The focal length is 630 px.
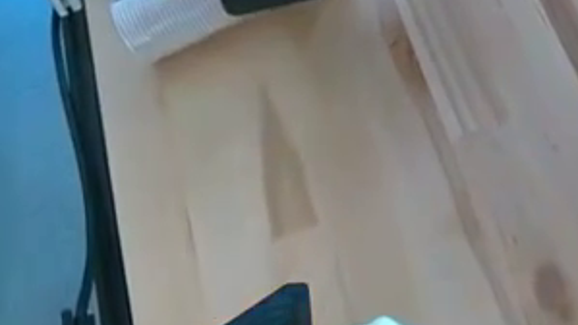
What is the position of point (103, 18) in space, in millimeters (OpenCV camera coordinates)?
(-140, -111, 532)

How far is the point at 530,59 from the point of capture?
38.2 centimetres

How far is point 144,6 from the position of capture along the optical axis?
46.3 centimetres

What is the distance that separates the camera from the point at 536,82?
37.4 cm

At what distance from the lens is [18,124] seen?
1753 millimetres

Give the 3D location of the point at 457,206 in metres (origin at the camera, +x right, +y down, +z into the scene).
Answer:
(0.101, 0.026, 0.365)

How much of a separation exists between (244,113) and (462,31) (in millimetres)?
158

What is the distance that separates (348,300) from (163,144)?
0.18 meters

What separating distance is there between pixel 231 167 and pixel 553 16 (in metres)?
0.23

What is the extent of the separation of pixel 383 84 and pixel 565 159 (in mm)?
128

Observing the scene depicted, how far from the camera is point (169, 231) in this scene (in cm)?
43.5

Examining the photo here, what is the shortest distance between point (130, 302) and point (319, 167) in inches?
5.91

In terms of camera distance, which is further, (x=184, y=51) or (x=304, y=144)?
(x=184, y=51)

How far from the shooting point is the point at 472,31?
0.41m

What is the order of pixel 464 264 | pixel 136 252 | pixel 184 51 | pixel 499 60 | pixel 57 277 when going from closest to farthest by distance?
pixel 464 264 < pixel 499 60 < pixel 136 252 < pixel 184 51 < pixel 57 277

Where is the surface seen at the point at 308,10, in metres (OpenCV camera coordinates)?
(0.016, -0.108, 0.460)

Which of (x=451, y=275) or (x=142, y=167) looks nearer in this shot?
(x=451, y=275)

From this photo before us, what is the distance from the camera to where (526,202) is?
350 millimetres

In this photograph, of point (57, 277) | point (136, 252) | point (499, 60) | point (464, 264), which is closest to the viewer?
point (464, 264)

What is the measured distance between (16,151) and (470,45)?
5.031ft

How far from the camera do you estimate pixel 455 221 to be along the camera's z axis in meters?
0.36

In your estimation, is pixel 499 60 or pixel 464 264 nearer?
pixel 464 264

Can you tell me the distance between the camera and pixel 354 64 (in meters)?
0.43
